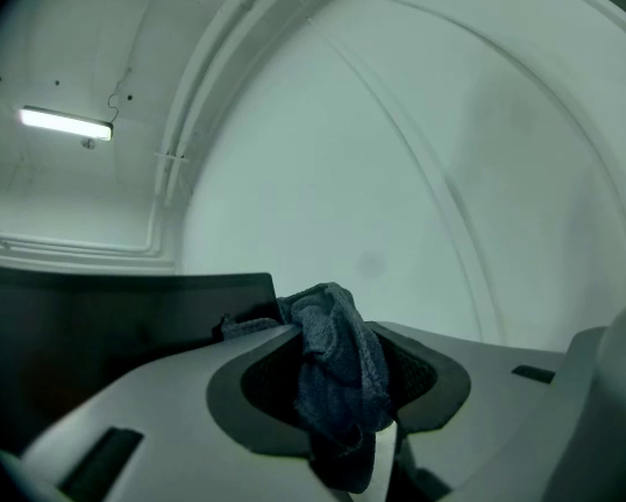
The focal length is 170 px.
### For the log: distance between the spot at pixel (374,78) and the spot at pixel (438,193)?
(A) 1622 mm
(B) 182 mm
(C) 782 mm
(D) 377 mm
D

### Tell me the distance from the camera to the spot at pixel (474,207).
(A) 445 mm
(B) 205 mm
(C) 967 mm
(D) 2101 mm
B

### How far back from the lens is the spot at pixel (438,193)?
(A) 246 mm
(B) 126 mm
A

